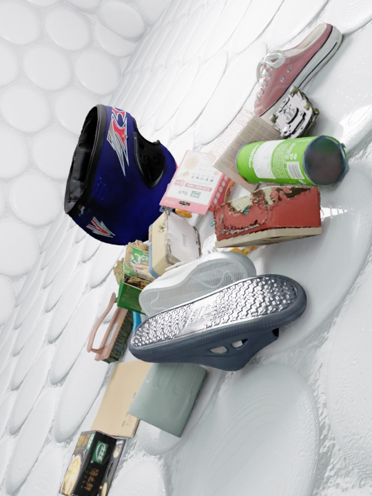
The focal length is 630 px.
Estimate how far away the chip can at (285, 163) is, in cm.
93.9
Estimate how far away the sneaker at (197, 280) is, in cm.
99.6
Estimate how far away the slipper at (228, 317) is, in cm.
84.7
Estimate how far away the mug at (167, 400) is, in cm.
92.6
